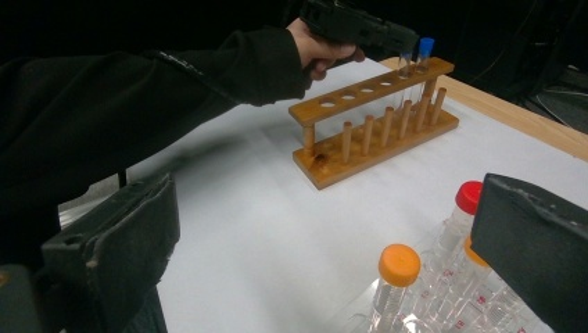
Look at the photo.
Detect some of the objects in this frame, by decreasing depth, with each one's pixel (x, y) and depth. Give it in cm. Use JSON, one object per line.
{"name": "wooden test tube rack", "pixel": [333, 160], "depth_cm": 38.6}
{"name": "orange-capped clear tube", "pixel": [398, 265], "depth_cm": 15.9}

